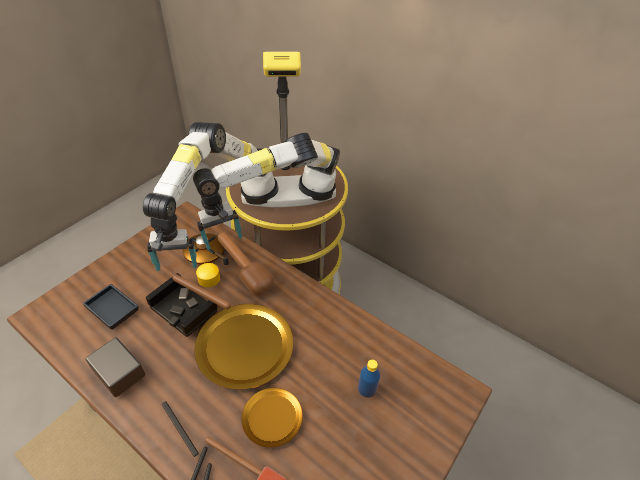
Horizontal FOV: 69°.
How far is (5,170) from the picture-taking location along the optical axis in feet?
8.853

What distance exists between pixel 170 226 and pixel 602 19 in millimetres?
1618

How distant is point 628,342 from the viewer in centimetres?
226.0

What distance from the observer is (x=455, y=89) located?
2.079 meters

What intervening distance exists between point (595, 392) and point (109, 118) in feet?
11.029

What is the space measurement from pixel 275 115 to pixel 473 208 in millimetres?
1353

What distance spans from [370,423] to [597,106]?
1447 millimetres

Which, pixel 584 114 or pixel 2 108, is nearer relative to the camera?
pixel 584 114

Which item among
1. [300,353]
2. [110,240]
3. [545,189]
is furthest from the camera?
[110,240]

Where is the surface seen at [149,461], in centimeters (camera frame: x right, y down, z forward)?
(-52.4, 68.0, 142.0)

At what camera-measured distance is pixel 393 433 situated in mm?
1502

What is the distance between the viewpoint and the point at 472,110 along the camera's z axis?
2.085m

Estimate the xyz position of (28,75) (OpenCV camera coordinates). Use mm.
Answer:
(-1617, -913, 2565)

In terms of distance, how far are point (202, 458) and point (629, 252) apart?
1.904 metres

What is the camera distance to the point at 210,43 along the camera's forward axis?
291.9 cm

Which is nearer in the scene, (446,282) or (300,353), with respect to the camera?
(300,353)

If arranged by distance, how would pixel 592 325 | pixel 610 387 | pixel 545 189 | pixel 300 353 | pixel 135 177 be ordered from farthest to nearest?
pixel 135 177 > pixel 610 387 > pixel 592 325 > pixel 545 189 > pixel 300 353

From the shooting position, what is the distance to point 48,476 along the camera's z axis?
208.8 cm

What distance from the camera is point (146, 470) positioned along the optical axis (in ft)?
6.952

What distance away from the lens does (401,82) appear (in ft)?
7.315

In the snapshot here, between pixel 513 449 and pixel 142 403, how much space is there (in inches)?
68.89

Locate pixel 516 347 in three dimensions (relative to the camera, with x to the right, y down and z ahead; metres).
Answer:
(1.126, 0.616, 2.649)
